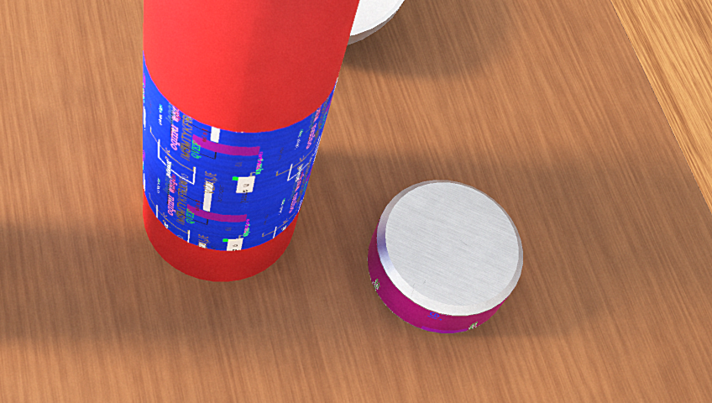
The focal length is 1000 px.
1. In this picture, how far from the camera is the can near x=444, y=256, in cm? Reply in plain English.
It's roughly 55.6 cm from the lens.
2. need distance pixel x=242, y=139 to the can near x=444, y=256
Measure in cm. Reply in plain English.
Somewhere around 16.7 cm.
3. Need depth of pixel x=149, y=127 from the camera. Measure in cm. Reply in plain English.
47.0 cm or so.
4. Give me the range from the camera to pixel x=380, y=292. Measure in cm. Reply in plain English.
Roughly 56.7 cm from the viewpoint.
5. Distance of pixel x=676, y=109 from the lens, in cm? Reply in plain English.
The depth is 150.9 cm.
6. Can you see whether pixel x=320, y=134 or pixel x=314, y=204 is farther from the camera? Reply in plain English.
I think pixel x=314, y=204.
